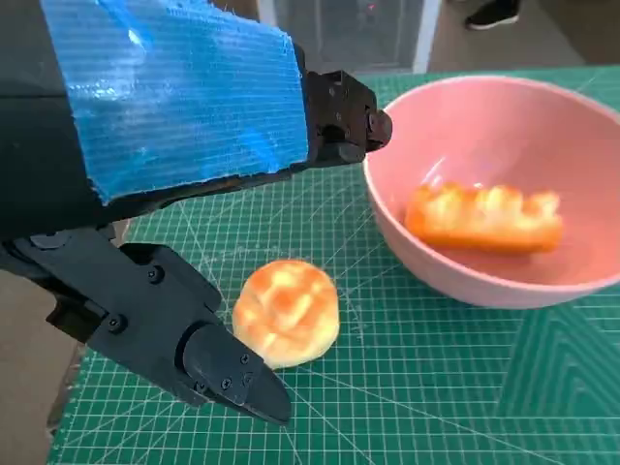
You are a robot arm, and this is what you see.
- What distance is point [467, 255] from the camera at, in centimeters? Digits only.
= 30.0
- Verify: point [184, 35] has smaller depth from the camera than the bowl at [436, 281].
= Yes.
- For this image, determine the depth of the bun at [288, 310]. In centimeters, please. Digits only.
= 25.0
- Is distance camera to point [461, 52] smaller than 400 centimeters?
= Yes.
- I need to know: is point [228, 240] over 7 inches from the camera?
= Yes.
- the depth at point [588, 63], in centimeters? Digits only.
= 164.6
